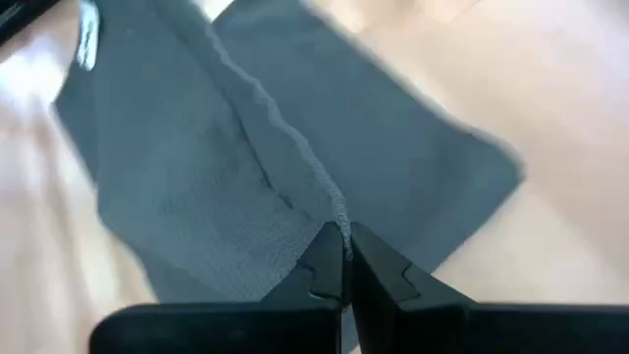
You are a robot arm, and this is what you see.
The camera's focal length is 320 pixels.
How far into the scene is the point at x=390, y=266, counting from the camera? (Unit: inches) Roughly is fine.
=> ~3 in.
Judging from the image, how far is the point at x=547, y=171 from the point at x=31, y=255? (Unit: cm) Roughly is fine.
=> ~49 cm.
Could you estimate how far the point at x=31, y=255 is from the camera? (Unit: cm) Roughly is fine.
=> ~34 cm.
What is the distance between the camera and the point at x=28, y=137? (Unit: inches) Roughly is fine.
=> ~15 in.
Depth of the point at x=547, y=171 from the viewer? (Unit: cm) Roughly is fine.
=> ~23 cm.
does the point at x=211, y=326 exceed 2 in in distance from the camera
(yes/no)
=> No.
